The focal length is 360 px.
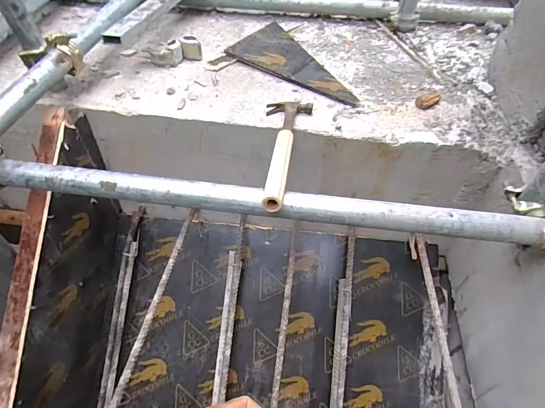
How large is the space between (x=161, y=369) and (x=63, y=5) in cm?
115.1

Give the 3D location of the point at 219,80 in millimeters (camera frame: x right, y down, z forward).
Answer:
(-133, -309, 906)

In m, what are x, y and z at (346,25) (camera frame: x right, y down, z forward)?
(0.227, -0.545, 1.108)

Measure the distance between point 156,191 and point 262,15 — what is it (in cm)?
81.7

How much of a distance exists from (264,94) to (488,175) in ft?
1.773

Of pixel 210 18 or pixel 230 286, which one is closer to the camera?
pixel 230 286

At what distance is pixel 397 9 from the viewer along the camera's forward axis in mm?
1057

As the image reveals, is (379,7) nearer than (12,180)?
No

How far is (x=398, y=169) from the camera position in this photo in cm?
83.6

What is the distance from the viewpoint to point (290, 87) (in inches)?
35.06

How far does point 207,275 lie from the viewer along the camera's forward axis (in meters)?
1.035

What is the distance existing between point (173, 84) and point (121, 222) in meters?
0.433

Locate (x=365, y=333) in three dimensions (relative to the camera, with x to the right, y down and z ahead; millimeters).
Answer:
(254, 352, 985)

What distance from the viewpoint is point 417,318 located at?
3.209 ft

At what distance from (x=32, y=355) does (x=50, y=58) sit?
595 millimetres

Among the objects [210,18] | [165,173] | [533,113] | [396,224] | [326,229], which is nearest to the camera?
[396,224]

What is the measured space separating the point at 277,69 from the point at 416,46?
0.411 metres

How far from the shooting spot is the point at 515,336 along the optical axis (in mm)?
683

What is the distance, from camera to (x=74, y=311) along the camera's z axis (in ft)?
2.828

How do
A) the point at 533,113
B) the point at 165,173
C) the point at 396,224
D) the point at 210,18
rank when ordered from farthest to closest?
the point at 210,18 > the point at 165,173 > the point at 533,113 > the point at 396,224

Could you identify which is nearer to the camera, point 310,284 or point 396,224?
point 396,224

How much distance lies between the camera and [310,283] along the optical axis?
102.3 cm

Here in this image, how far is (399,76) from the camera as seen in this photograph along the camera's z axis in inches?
36.51
